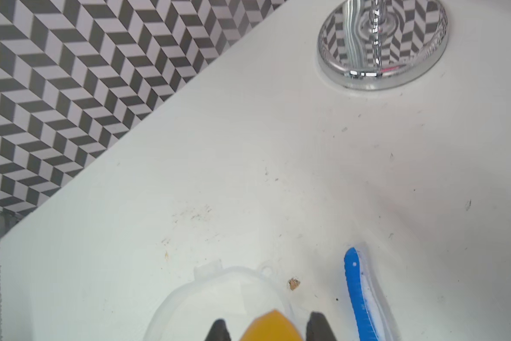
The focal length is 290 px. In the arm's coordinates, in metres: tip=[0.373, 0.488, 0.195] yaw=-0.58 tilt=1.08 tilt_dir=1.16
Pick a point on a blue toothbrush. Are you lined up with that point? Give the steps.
Blue toothbrush: pixel (369, 327)
Spot straight below the gripper: (254, 332)
Gap right in the image ~ 0.042 m
Gap up in the image ~ 0.020 m
Image right, in the arm's axes = (cos(yaw), sin(yaw)) = (cos(-0.58), sin(-0.58)) = (0.836, -0.548)
Image up, in the arm's axes = (-sin(yaw), cos(yaw)) = (0.548, 0.836)
Move = gap right * image right + gap up * image up = 0.042 * (0.836, -0.548) + 0.020 * (0.548, 0.836) = (0.046, -0.006) m
Target = tip + move = (0.373, 0.488) + (0.046, -0.006) = (0.419, 0.482) m
Distance to move = sqrt(0.046**2 + (-0.006)**2) = 0.046 m
Lined up (within 0.02 m)? 0.046 >= 0.02, so no
